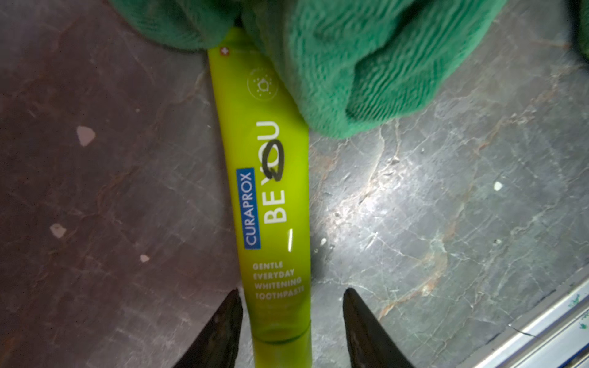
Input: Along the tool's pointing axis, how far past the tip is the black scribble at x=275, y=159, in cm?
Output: approx. 1.9cm
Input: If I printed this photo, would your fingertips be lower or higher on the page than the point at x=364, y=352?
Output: higher
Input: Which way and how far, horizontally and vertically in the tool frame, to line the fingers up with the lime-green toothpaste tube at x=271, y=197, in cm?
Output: left by 0.9cm, up by 4.3cm
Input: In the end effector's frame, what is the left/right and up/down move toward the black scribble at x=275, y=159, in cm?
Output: left by 0.7cm, up by 5.7cm
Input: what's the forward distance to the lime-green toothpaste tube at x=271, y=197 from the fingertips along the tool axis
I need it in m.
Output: approx. 0.014m
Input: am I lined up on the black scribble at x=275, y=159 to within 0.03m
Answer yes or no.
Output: no
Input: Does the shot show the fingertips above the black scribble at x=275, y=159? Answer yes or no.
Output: no
